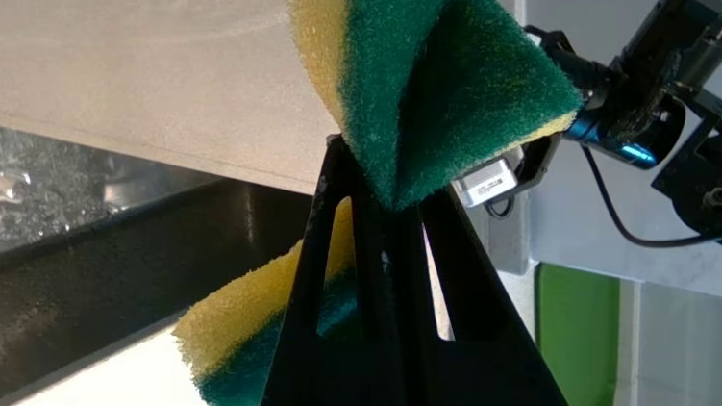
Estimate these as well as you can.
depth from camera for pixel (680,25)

Approx. 42.6 cm.

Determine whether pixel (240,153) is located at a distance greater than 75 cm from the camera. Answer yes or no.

No.

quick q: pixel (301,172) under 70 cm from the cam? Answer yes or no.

Yes.

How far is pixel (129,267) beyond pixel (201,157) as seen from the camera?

Approx. 7.2 cm.

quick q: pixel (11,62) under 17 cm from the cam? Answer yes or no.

No.

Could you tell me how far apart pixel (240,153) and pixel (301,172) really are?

Approx. 4.7 cm.

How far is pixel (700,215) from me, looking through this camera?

Approx. 45.1 cm.

